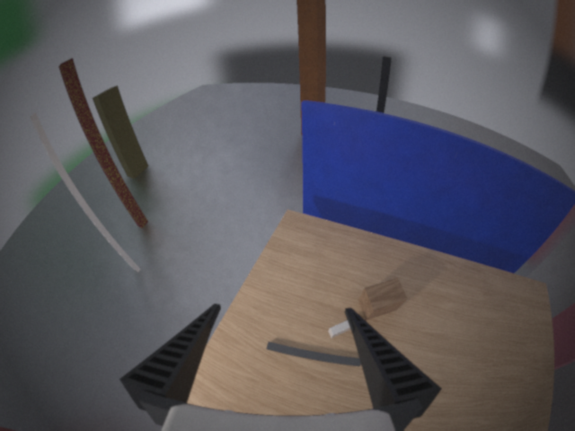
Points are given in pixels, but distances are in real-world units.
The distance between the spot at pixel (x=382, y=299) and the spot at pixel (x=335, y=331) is 11.1 cm.
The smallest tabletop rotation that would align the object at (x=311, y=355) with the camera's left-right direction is 14°.
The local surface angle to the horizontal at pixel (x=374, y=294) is 0°.
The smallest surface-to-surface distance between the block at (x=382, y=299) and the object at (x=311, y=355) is 8.6 cm.
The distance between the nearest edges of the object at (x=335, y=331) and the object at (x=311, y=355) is 3.6 cm.
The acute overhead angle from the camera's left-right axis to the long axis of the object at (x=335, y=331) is 20°.
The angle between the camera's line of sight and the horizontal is 47°.
